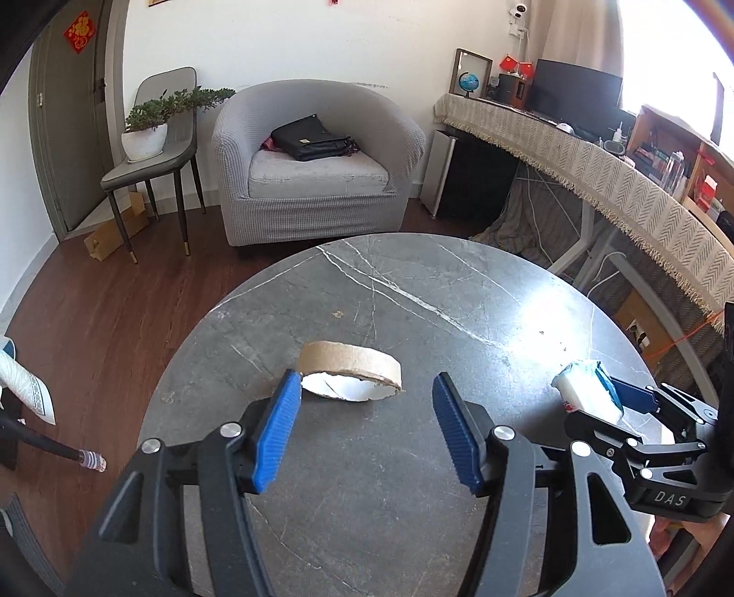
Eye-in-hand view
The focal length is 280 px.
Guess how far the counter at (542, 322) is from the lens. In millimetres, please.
235 millimetres
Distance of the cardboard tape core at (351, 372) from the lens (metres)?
0.140 metres
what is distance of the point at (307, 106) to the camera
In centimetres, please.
103.5 centimetres
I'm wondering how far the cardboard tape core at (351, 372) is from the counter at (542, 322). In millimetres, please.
204 millimetres
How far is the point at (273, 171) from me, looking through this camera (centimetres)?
81.6 centimetres
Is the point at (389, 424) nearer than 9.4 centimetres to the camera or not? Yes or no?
No
